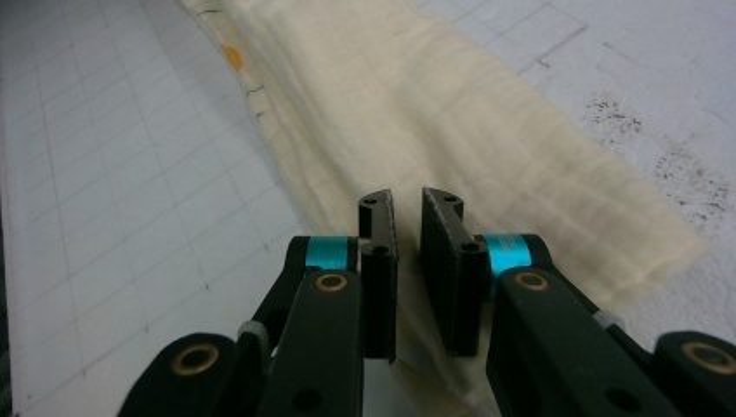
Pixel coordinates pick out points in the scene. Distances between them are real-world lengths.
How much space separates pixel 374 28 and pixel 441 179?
0.265 ft

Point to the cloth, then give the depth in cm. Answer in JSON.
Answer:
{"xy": [452, 113], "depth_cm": 10.8}

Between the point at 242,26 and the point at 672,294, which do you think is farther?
the point at 242,26

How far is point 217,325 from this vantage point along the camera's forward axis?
0.119 m

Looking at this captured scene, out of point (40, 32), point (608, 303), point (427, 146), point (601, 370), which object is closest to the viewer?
point (601, 370)

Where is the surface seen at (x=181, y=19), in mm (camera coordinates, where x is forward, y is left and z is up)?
(209, 104, 105)

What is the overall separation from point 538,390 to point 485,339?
2.6cm

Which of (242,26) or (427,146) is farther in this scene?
(242,26)

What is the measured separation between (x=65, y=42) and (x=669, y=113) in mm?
308

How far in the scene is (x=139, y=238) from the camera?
143mm

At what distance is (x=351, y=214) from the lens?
111 millimetres

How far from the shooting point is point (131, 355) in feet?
0.398

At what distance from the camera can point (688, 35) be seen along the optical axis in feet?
0.424

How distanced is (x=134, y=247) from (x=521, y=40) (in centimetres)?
16.8

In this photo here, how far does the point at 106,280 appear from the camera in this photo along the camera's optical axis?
0.452 ft

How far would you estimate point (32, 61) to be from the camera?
0.743 ft

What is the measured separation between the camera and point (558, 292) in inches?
2.43

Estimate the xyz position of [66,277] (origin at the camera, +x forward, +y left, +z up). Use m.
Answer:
(0.143, 0.115, -0.026)
